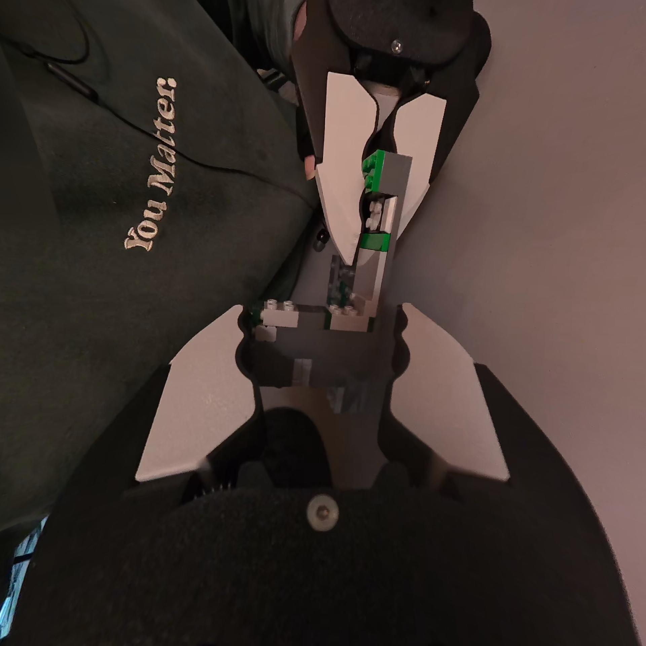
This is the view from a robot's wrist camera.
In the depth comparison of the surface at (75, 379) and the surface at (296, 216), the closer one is the surface at (75, 379).
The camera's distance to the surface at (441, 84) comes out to 5.6 inches.
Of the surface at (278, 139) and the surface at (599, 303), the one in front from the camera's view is the surface at (599, 303).
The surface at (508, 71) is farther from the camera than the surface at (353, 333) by 2.7 inches.
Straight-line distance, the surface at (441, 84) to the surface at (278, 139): 6.0 inches.
